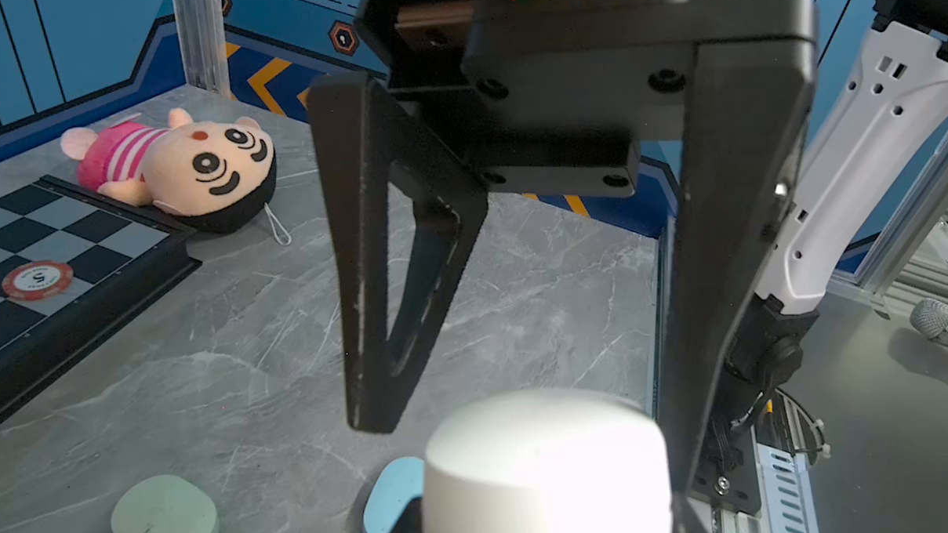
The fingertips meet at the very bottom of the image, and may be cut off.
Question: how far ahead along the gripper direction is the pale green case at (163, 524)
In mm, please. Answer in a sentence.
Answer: The forward offset of the pale green case at (163, 524) from the gripper's fingertips along the gripper's axis is 144 millimeters.

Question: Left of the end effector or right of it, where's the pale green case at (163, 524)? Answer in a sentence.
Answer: With the gripper as reference, the pale green case at (163, 524) sits to the left.

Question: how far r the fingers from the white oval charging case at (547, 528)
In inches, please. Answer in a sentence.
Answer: From the fingertips, the distance to the white oval charging case at (547, 528) comes to 1.0 inches.

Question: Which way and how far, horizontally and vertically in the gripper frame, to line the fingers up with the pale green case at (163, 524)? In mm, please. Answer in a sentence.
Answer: To center the pale green case at (163, 524) on the tool axis, the gripper moves 222 millimeters left and 199 millimeters down.

